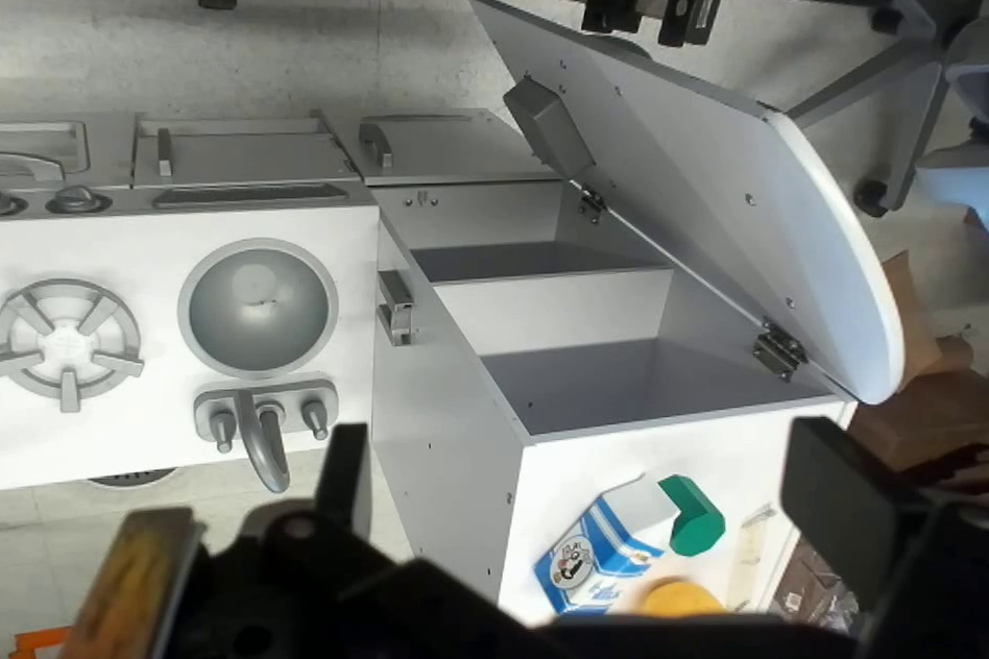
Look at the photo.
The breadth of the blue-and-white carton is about 2 inches.
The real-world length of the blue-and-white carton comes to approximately 4 inches.
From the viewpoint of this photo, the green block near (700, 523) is 20 inches away.
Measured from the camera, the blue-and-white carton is 20 inches away.
